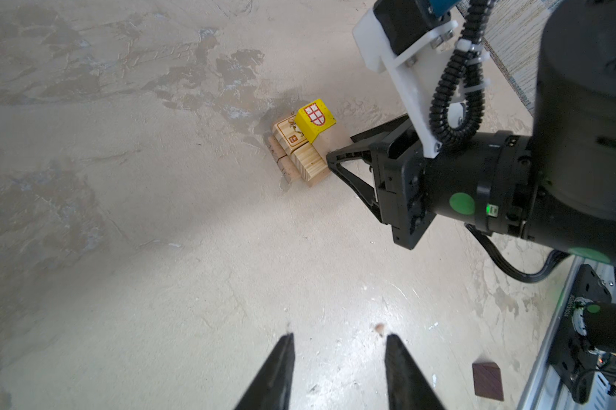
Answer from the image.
<question>What is the depth value of the yellow cube at (314, 116), in cm?</question>
<answer>23.9 cm.</answer>
<question>gripper aperture needed for the yellow cube at (314, 116), in cm?</question>
<answer>3.3 cm.</answer>
